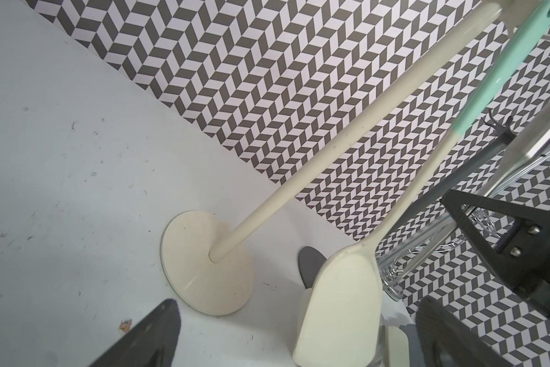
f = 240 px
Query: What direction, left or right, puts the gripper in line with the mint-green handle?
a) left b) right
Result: b
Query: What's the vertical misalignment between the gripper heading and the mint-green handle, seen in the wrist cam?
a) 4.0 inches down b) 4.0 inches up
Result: b
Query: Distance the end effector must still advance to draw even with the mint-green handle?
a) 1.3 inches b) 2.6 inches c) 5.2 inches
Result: c
